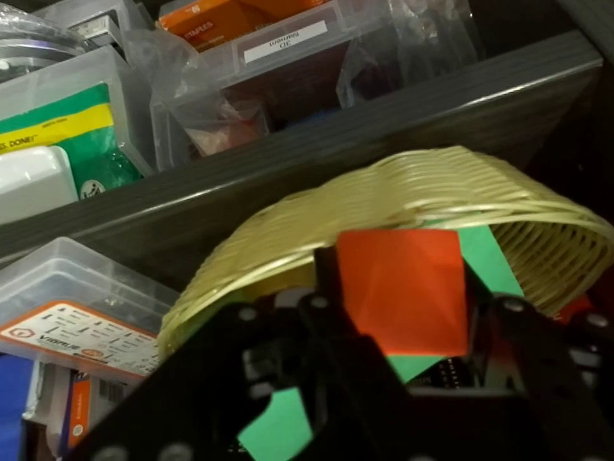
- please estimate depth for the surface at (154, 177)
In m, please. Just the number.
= 0.256
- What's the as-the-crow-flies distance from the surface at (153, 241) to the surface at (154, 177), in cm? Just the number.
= 3.7
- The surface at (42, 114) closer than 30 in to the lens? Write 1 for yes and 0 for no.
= 1
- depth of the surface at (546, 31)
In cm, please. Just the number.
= 25.4
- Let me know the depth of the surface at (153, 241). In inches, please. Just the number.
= 10.5
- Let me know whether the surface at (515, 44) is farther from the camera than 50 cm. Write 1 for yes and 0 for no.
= 0
